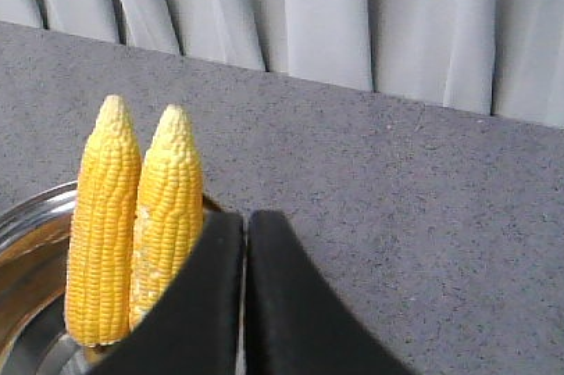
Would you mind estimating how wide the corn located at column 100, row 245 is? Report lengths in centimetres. ~4.3 cm.
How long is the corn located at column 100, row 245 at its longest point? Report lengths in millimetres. ~178 mm.
